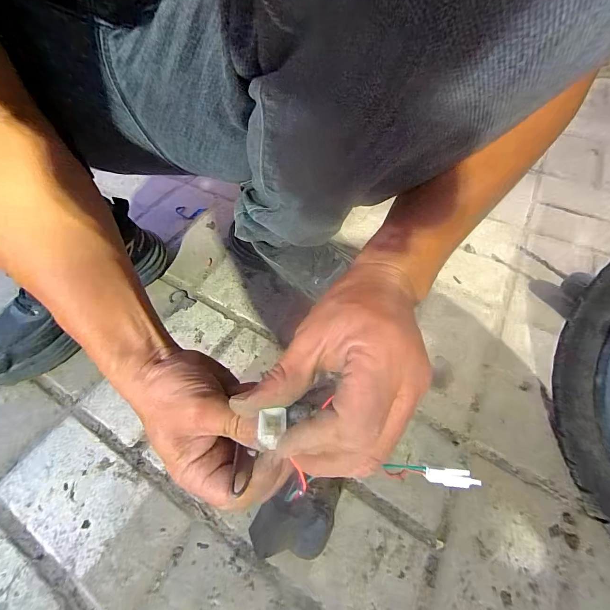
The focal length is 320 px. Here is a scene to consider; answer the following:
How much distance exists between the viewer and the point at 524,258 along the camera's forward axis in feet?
1.688

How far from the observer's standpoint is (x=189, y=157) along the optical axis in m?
0.320

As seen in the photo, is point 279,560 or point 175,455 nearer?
point 175,455

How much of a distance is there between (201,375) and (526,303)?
1.524 ft

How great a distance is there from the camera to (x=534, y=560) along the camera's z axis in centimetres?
29.8

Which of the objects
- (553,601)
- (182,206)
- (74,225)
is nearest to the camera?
(74,225)

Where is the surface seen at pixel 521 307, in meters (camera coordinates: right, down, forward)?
(0.304, 0.002, 0.462)

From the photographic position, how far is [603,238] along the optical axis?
54.8cm

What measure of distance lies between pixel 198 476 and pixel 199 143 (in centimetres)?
26.9

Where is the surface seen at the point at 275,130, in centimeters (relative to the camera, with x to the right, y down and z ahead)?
(-1.6, -9.1, 16.0)

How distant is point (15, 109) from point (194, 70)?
0.437 ft

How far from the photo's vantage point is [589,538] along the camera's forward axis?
1.008 feet

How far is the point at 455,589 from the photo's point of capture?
0.288 m

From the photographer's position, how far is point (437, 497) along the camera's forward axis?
0.327m

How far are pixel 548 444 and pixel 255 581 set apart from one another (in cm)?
32.6

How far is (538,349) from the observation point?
42.4 cm

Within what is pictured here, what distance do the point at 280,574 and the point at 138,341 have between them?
0.243 metres

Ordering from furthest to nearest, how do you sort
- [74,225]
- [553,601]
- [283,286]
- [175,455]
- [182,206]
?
[182,206] → [283,286] → [553,601] → [74,225] → [175,455]

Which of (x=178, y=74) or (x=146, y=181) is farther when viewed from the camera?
(x=146, y=181)

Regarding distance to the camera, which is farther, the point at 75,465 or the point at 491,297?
the point at 491,297

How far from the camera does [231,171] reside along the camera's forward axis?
0.318 metres

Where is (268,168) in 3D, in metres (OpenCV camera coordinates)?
(-0.023, -0.087, 0.195)

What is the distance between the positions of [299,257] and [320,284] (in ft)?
0.142
